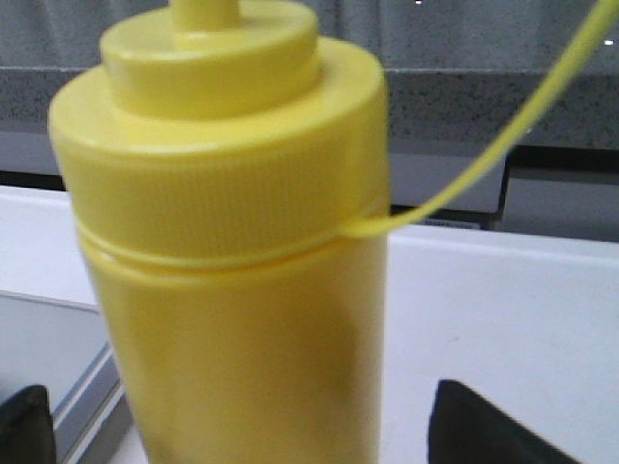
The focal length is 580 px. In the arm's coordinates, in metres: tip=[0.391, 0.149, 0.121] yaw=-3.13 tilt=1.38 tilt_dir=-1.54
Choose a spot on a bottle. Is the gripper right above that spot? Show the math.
Bottle: at (234, 295)
Where the gripper would land: (255, 427)
Offset right in the image ≈ 0.000 m
Offset up in the image ≈ -0.002 m
Image right, in the arm's axes = (cos(yaw), sin(yaw)) = (cos(-3.13), sin(-3.13)) = (-1.000, -0.012)
Image up, in the arm's axes = (-sin(yaw), cos(yaw)) = (0.012, -1.000)
Move = offset right × image right + offset up × image up = 0.000 × (-1.000, -0.012) + (-0.002) × (0.012, -1.000) = (0.000, 0.002) m
New position = tip + move = (0.391, 0.149) + (0.000, 0.002) = (0.391, 0.151) m
Distance to move = √(0.000² + 0.002²) = 0.002 m
Lined up (within 0.02 m)? 0.002 < 0.02, so yes
